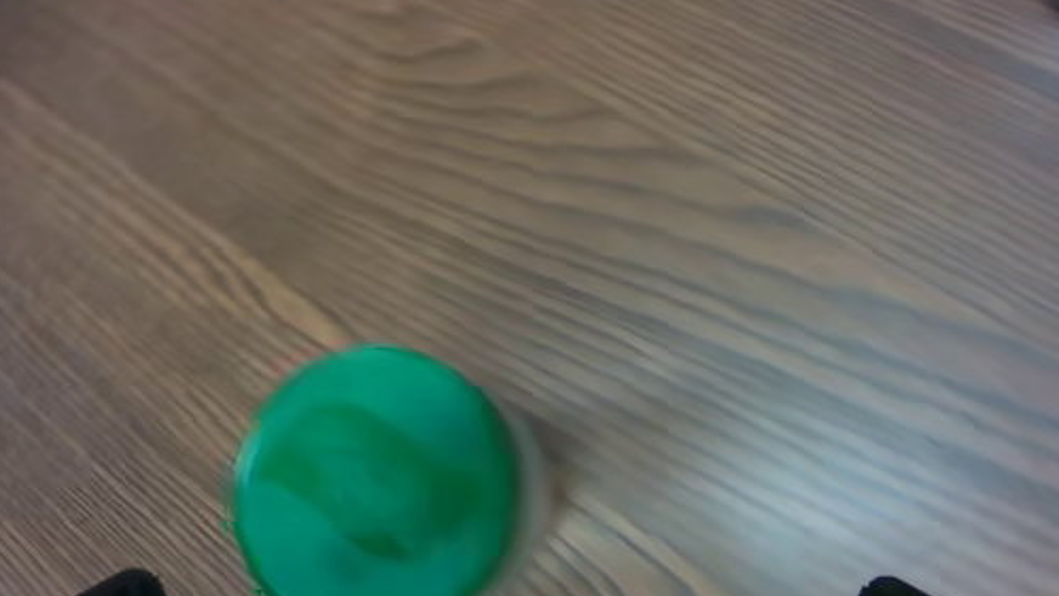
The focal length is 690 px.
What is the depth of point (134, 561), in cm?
24.7
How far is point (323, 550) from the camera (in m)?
0.150
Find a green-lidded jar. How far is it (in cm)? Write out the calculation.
Location: (389, 499)
Edge pixels: (262, 410), (493, 583)
Apparent size = √((493 − 262)² + (583 − 410)²) = 289 px
Physical size ≈ 6.6 cm
Depth = focal length × physical size / apparent size = 690 × 6.6 / 289 = 15.8 cm
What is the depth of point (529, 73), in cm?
26.7
